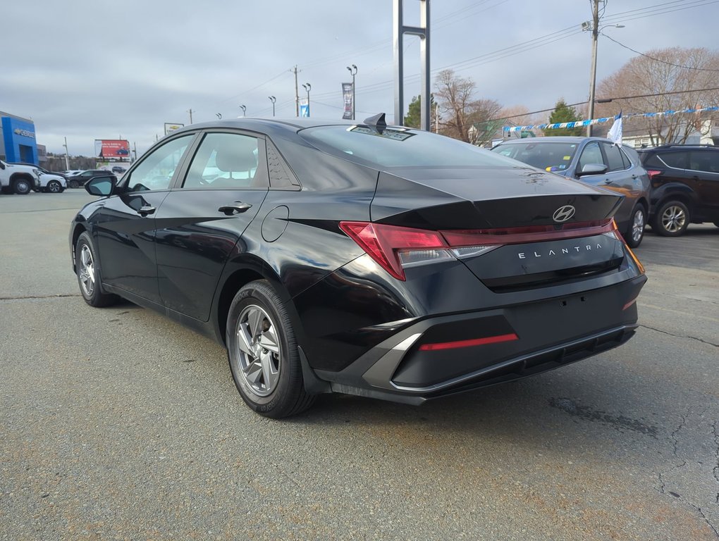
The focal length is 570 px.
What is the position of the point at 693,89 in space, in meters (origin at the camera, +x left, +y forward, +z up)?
(-26.14, 44.53, 14.13)

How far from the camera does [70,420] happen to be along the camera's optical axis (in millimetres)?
2881

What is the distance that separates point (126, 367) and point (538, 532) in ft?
8.83

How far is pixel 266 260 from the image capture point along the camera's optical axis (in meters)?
2.70

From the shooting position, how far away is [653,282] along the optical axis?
645 centimetres

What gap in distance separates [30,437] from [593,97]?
3596 centimetres

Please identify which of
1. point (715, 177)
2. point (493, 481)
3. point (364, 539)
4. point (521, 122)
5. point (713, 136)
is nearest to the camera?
point (364, 539)

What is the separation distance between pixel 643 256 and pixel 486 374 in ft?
23.6

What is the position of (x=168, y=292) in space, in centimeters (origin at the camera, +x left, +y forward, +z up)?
(122, 364, -14)

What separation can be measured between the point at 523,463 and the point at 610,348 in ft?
2.46

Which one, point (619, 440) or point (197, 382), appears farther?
point (197, 382)

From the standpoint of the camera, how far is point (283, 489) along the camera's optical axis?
7.55 feet

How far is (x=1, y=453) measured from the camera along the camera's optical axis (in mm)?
2541

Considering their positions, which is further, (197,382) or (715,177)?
(715,177)

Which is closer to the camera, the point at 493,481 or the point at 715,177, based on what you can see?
the point at 493,481

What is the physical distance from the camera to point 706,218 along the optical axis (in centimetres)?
1091

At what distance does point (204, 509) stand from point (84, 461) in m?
0.70

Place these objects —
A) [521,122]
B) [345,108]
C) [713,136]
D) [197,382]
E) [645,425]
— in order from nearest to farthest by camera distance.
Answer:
[645,425] < [197,382] < [345,108] < [713,136] < [521,122]

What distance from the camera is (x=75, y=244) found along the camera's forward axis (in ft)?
17.6

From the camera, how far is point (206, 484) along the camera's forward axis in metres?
2.32

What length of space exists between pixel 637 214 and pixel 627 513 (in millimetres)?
7783

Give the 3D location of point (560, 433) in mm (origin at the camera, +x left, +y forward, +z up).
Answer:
(-980, 2785, -798)

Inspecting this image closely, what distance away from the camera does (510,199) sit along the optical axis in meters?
2.36
